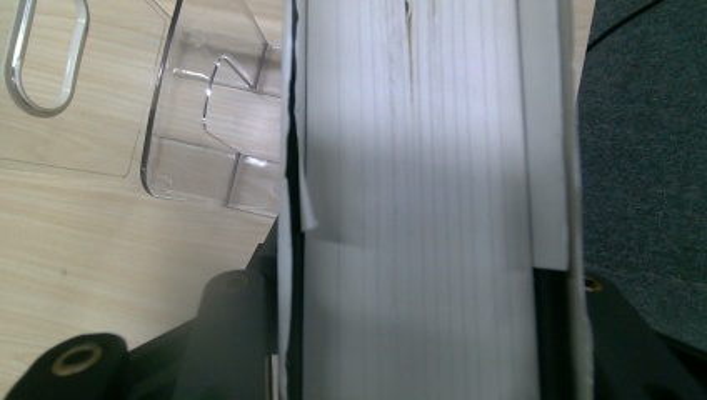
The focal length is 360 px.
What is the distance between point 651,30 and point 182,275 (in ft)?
4.191

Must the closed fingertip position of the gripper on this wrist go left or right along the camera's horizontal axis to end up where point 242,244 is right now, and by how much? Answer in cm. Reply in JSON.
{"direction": "left", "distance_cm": 10.2}

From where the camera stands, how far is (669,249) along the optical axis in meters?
0.949

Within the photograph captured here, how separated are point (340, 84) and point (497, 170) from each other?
0.110 feet

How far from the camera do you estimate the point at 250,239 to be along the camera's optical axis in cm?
30.5

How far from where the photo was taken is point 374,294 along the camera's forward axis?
67mm

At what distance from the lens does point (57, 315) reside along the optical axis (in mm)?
311

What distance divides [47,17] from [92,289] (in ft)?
0.796

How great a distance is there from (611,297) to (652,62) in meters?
1.243

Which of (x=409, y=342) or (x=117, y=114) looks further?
(x=117, y=114)

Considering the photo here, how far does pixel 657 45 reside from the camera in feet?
3.194

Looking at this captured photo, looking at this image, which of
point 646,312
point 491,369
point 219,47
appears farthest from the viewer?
point 646,312

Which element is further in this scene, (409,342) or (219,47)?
(219,47)

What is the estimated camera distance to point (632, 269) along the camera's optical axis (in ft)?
3.124

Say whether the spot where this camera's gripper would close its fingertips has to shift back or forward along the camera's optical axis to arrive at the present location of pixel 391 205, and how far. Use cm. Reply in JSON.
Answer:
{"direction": "back", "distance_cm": 4.5}

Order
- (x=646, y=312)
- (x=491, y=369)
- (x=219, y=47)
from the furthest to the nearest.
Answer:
(x=646, y=312) → (x=219, y=47) → (x=491, y=369)

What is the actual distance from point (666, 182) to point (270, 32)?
1114 millimetres

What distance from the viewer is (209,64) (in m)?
0.311

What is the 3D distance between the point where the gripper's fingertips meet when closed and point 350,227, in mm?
45

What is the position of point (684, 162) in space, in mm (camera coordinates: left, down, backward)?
(-879, -98, -954)

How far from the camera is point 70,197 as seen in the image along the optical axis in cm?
31.5

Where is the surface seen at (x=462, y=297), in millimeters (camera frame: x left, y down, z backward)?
(-20, 18, -66)

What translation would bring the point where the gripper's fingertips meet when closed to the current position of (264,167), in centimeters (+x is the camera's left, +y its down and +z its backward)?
(8.4, -3.4, -19.4)

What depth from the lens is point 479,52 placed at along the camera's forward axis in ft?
0.224

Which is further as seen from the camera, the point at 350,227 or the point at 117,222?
the point at 117,222

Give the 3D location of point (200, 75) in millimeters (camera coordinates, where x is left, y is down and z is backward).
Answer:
(131, -107, -312)

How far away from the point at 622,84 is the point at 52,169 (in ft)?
4.024
